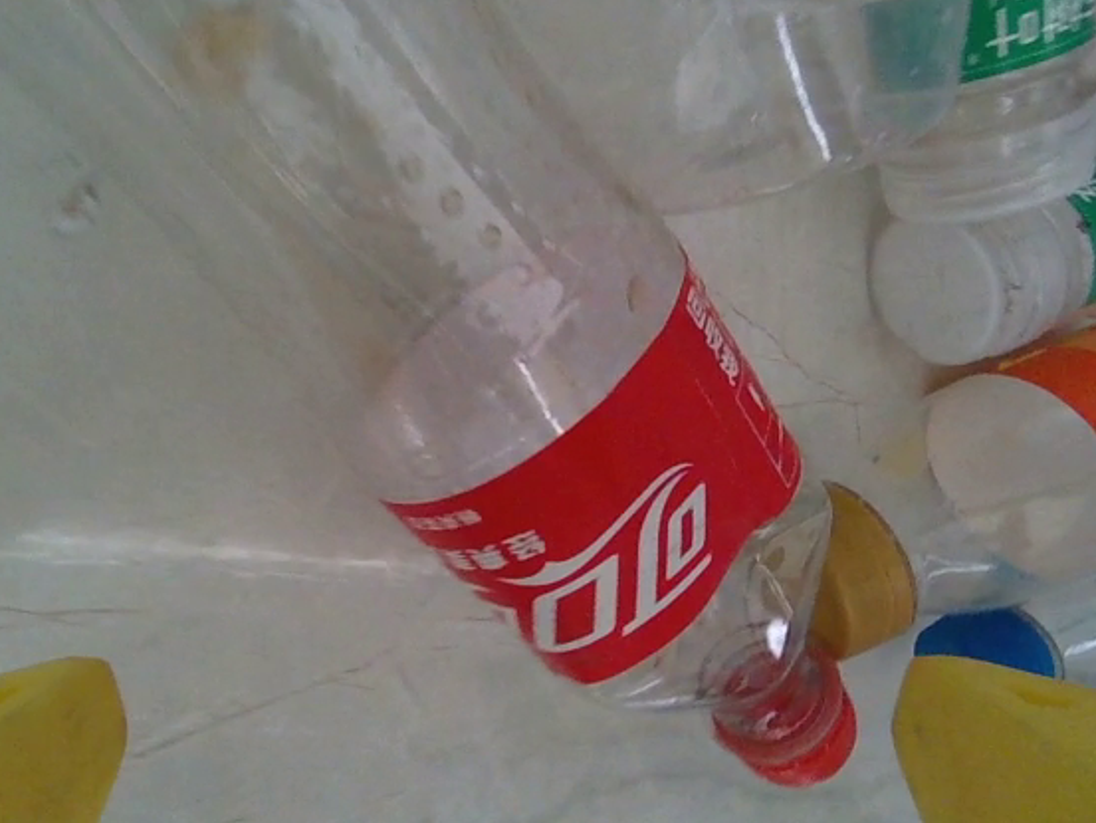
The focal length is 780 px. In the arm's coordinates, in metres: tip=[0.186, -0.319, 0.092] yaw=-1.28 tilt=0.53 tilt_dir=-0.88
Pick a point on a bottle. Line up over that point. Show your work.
Bottle: at (1013, 149)
Spot straight below the gripper: (334, 503)
Offset right in the image ≈ 0.128 m
Offset up in the image ≈ 0.067 m
Image right, in the arm's axes = (cos(yaw), sin(yaw)) = (cos(-1.28), sin(-1.28)) = (0.287, -0.958)
Image up, in the arm's axes = (-sin(yaw), cos(yaw)) = (0.958, 0.287)
Move = offset right × image right + offset up × image up = 0.128 × (0.287, -0.958) + 0.067 × (0.958, 0.287) = (0.101, -0.103) m
New position = tip + move = (0.186, -0.319) + (0.101, -0.103) = (0.287, -0.422) m
Distance to move = √(0.101² + (-0.103)²) = 0.144 m
Already lined up (within 0.02 m)? 0.144 ≥ 0.02, so no
